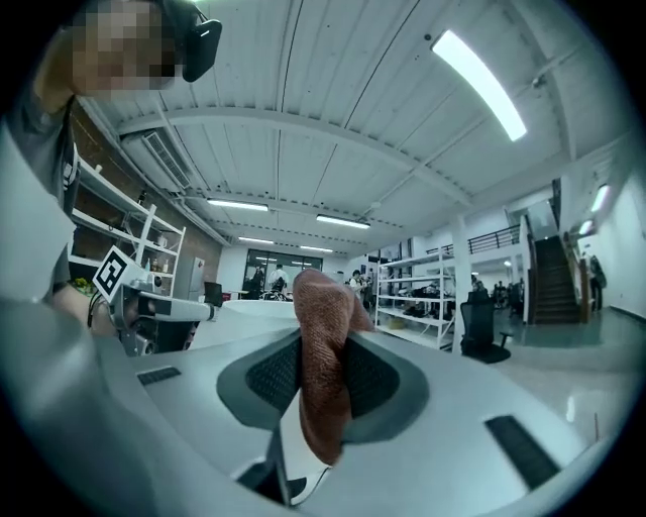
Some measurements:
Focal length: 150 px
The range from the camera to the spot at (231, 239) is 17.4 feet.
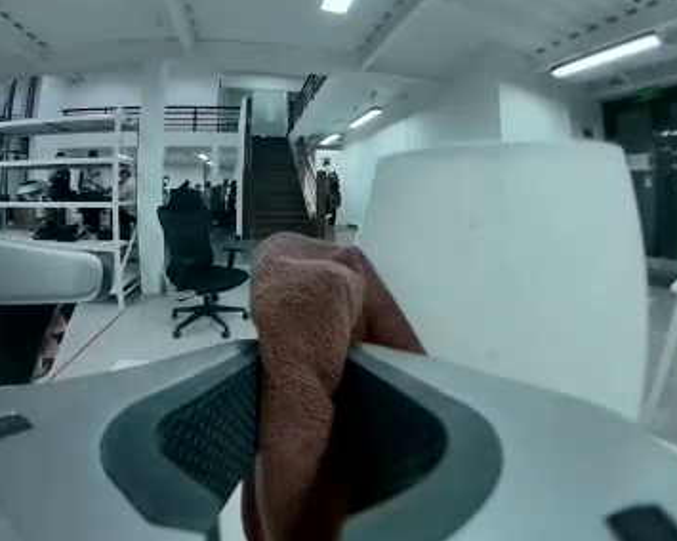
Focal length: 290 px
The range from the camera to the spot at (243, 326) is 7.7 feet.
